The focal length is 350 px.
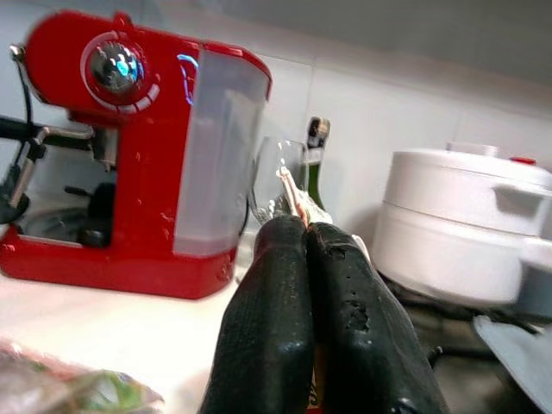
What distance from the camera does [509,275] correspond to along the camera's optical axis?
1.263 feet

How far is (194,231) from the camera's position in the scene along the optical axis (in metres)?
0.377

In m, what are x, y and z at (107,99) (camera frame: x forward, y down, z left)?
(0.338, -0.103, 0.164)

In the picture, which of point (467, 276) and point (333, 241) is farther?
point (467, 276)

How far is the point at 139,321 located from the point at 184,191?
0.435 feet

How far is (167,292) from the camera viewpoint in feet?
1.216

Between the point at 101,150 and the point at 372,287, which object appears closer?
the point at 372,287

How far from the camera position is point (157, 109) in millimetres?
346

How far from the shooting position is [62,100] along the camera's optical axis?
336 mm

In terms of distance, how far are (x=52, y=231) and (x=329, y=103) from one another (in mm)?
454

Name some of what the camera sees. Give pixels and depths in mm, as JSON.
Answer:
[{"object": "white lidded pot", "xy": [465, 224], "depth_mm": 388}]

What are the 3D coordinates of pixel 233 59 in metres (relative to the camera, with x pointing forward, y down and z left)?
(0.355, -0.149, 0.043)

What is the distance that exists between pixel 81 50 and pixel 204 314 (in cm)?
28.3

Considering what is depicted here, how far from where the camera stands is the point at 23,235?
0.367 m

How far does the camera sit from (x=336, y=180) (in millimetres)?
614

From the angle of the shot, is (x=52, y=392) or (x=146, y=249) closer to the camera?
(x=52, y=392)

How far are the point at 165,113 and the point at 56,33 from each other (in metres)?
0.121

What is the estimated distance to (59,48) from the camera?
328 mm
